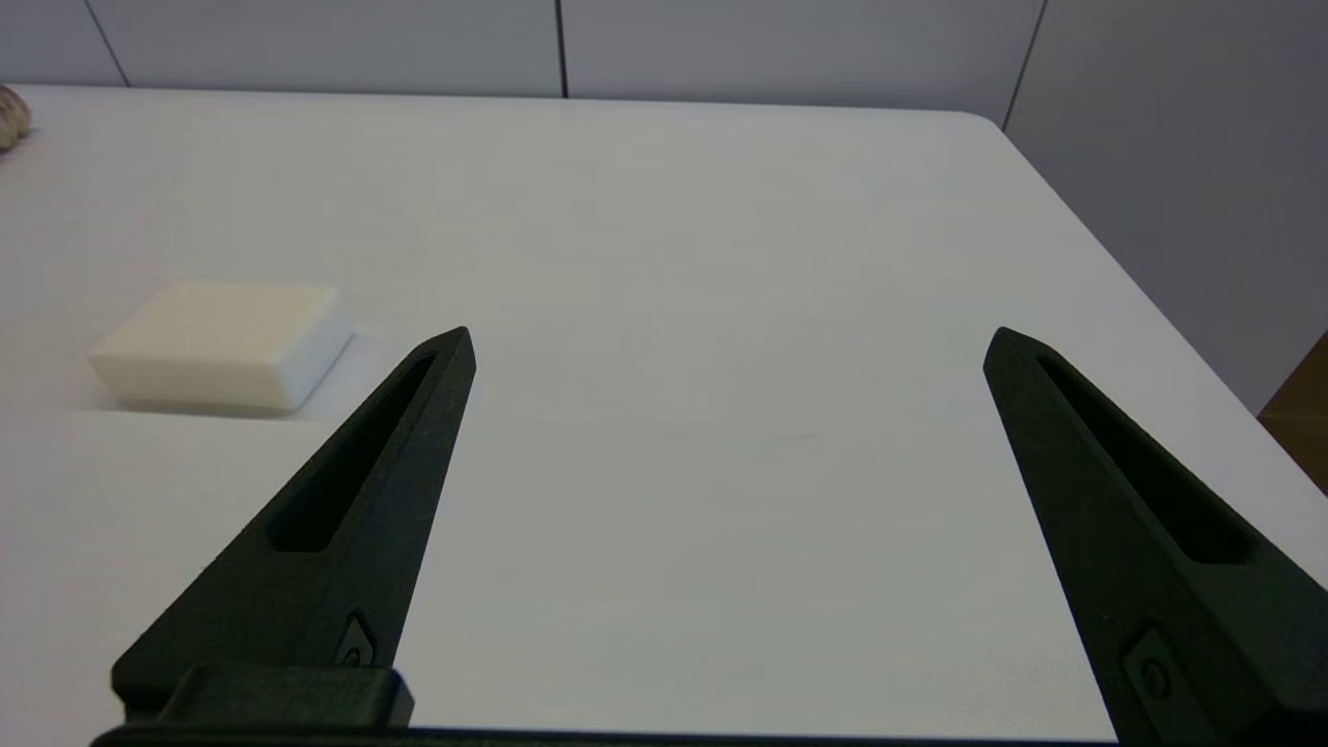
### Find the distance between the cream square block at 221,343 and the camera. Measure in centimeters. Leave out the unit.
31.3

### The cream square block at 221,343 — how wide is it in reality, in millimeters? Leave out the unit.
66

